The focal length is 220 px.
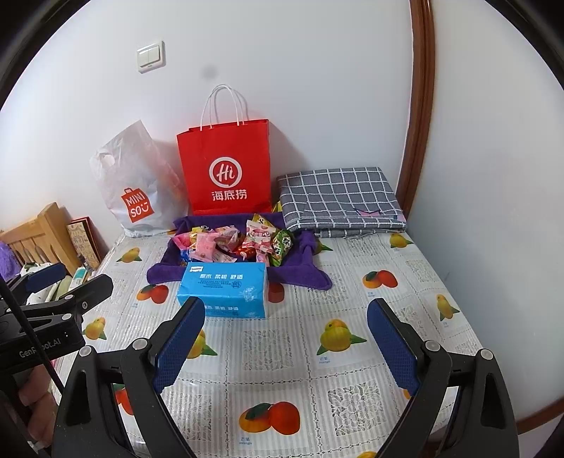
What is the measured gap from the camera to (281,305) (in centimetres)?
38.2

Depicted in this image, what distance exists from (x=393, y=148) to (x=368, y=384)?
2.188 ft

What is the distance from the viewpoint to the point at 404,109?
1.706 feet

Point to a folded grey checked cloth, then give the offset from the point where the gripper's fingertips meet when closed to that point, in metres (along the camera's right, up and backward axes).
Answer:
(340, 198), offset (0.151, 0.152, -0.462)

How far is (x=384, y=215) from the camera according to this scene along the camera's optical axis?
0.55 meters

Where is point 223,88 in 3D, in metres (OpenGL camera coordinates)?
(-0.168, 0.403, -0.456)

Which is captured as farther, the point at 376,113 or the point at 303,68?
the point at 376,113

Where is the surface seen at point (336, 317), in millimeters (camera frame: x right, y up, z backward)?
(88, -137, -357)

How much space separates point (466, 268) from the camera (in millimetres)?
435

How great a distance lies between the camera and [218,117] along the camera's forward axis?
508mm

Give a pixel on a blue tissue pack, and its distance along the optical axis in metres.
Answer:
[223,292], 0.332 metres

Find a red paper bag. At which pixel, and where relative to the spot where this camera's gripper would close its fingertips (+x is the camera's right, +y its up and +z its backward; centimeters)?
[225,169], offset (-15.1, 21.0, -37.1)

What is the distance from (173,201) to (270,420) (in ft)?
1.81

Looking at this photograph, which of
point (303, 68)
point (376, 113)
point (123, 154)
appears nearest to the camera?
point (123, 154)

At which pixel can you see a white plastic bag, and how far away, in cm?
(135, 186), 44.9 cm

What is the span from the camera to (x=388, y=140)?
23.25 inches

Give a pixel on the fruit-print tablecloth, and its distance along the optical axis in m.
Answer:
(278, 356), 0.300 m

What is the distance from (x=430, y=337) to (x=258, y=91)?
682 mm

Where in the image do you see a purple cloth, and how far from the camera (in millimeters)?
(302, 273), 409 millimeters

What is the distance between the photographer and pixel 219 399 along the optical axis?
23.7 centimetres

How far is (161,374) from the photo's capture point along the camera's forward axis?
60 mm

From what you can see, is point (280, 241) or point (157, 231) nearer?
point (280, 241)

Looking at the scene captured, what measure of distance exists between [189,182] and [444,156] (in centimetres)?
71.8
